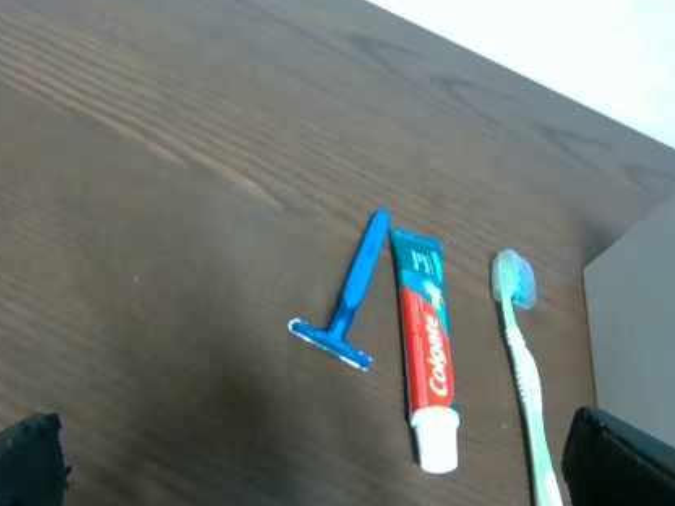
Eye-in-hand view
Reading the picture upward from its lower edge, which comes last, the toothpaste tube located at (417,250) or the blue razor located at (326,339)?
the toothpaste tube
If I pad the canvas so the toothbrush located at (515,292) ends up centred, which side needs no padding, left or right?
left
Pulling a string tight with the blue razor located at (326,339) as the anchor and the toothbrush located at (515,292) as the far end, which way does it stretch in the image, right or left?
right
